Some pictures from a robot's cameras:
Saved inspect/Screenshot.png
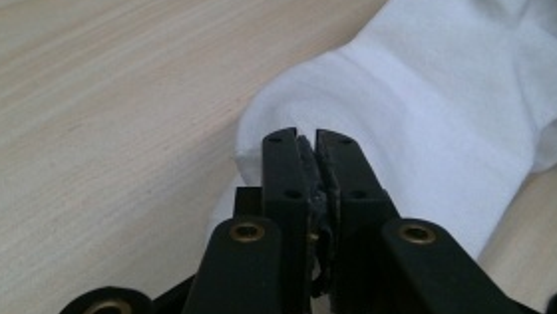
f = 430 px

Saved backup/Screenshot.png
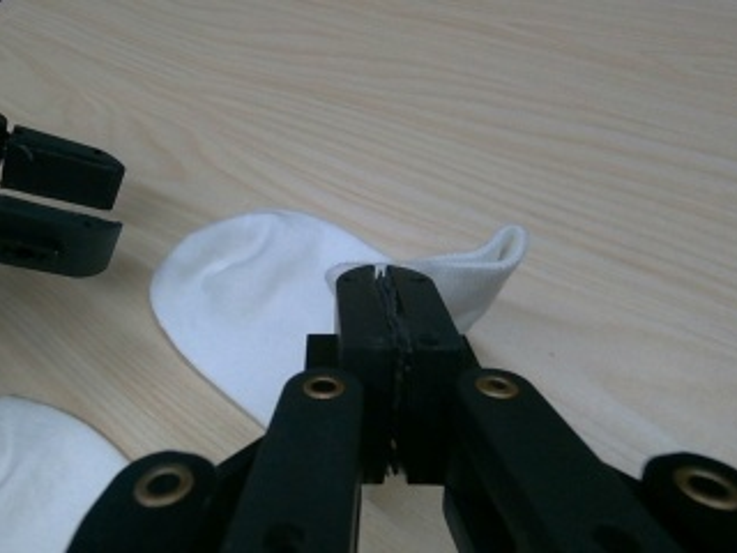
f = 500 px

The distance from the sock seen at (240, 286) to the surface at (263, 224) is 3.3 cm.
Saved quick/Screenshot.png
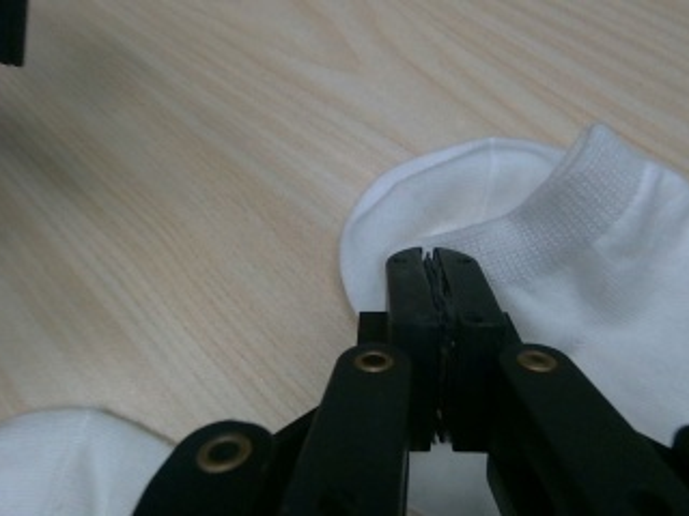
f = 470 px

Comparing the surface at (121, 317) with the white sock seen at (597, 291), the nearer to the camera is the white sock seen at (597, 291).
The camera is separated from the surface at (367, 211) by 13.0 cm.
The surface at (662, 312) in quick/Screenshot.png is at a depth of 10.8 cm.
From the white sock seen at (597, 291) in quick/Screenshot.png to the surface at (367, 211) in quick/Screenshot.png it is 6.2 cm.
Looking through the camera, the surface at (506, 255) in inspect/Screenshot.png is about 17.8 cm away.
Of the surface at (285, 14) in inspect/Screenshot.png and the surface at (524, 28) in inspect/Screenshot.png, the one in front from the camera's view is the surface at (524, 28) in inspect/Screenshot.png.
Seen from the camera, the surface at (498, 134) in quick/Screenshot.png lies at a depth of 13.7 cm.
